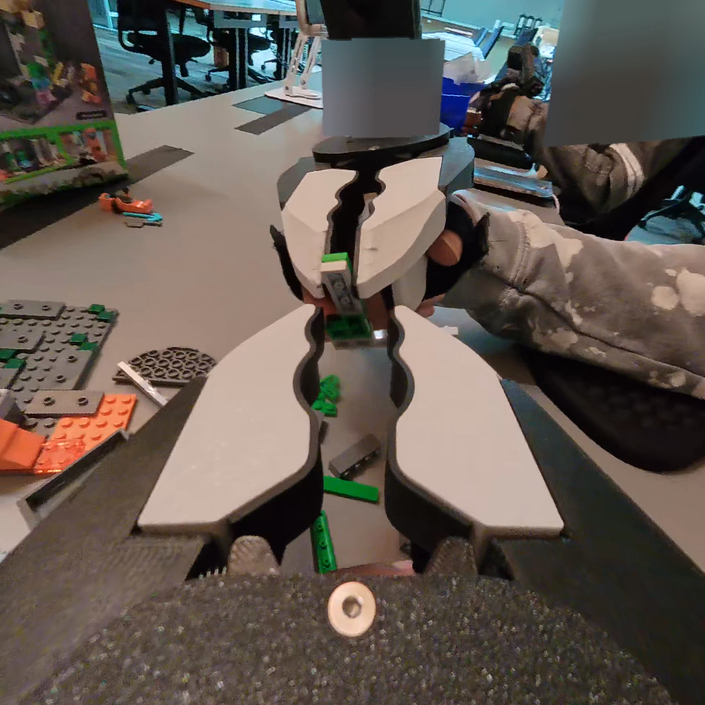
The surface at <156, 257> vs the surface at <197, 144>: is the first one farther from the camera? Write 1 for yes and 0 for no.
0
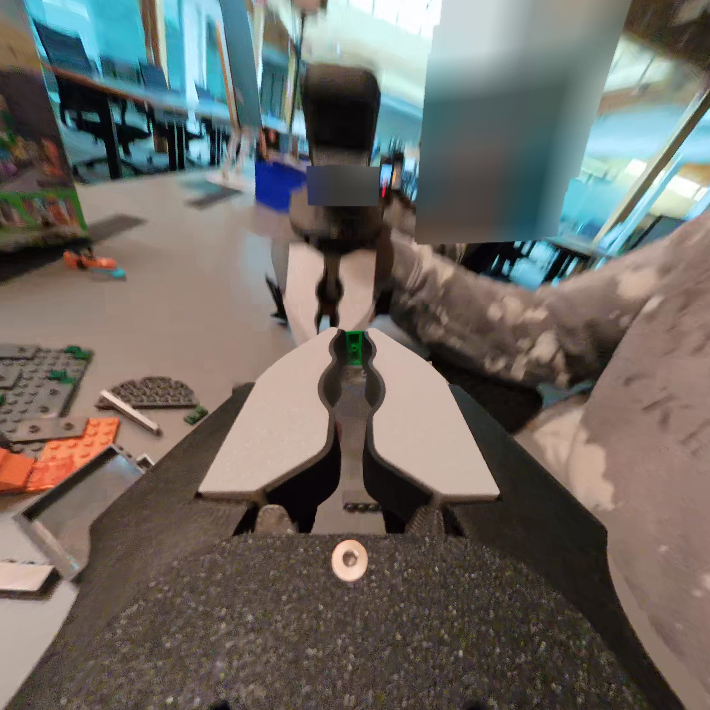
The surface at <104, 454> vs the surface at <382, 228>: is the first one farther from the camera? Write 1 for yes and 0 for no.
0
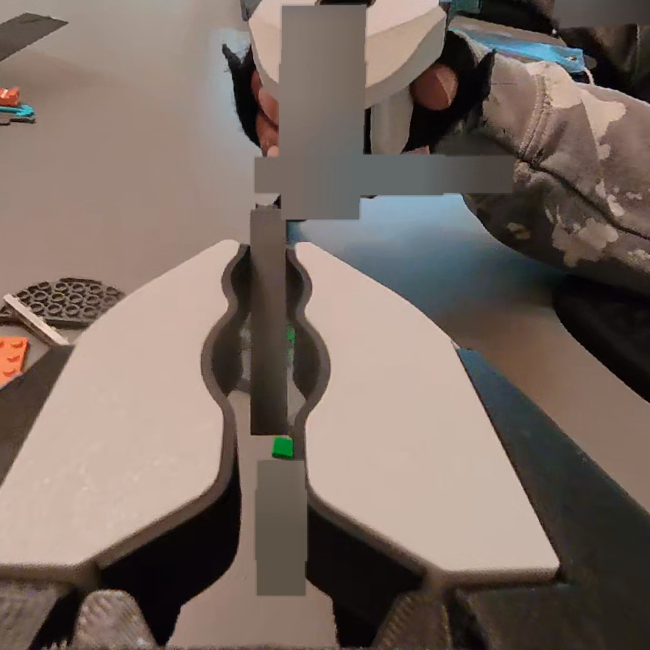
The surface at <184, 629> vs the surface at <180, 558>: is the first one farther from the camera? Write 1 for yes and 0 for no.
1
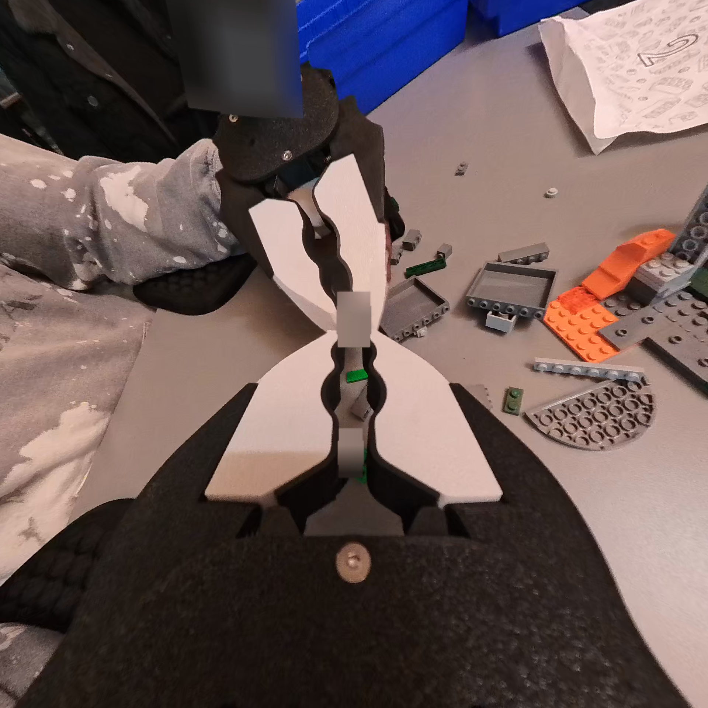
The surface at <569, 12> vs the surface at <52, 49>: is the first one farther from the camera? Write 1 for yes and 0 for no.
0
